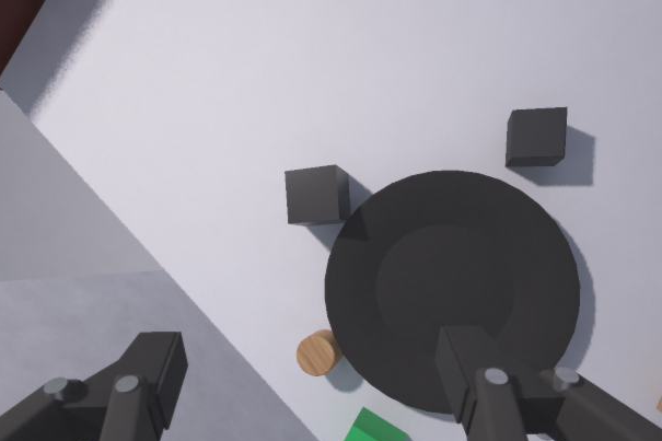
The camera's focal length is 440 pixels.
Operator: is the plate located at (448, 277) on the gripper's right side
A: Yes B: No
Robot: A
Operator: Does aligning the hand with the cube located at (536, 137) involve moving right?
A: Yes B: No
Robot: A
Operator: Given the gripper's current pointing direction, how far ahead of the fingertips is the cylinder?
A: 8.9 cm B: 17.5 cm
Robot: B
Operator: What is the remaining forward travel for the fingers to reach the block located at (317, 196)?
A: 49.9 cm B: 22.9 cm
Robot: B
